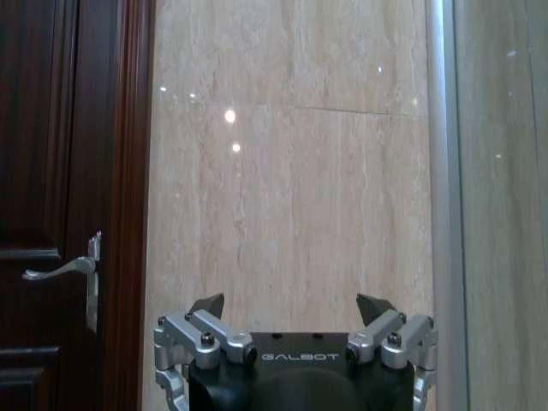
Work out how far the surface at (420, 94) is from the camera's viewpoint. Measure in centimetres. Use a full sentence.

Looking through the camera, the surface at (420, 94) is about 53.5 centimetres away.

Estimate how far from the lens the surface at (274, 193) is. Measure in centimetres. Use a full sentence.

From the viewpoint of this photo, the surface at (274, 193) is 49.0 centimetres away.

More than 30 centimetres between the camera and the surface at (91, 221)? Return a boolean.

true

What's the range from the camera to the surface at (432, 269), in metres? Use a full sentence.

The distance from the camera to the surface at (432, 269) is 0.512 metres.

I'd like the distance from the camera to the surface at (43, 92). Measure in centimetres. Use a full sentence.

From the lens, the surface at (43, 92) is about 54.2 centimetres away.

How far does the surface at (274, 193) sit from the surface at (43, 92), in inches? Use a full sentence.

As the crow flies, the surface at (43, 92) to the surface at (274, 193) is 18.9 inches.

